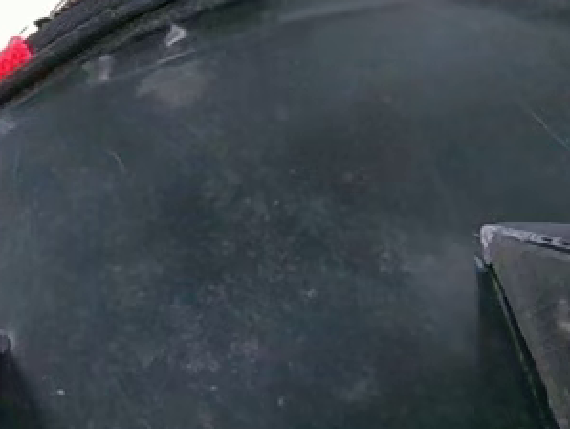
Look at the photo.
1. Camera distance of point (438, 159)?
11.5cm
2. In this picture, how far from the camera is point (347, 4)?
12.6cm
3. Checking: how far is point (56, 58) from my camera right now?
12.0cm
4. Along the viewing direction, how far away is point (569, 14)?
12.5cm
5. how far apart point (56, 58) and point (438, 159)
6.1cm
